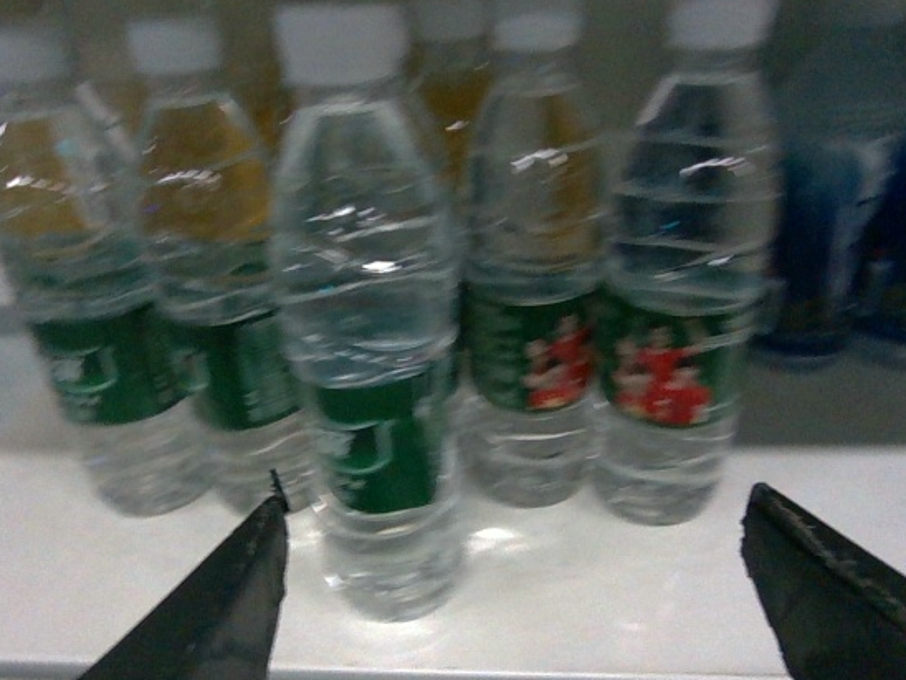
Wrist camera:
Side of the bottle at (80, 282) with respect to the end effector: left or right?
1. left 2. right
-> 1. left
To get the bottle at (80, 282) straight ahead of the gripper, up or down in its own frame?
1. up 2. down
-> 2. down
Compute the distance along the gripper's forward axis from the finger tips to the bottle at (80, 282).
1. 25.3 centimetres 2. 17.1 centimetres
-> 2. 17.1 centimetres
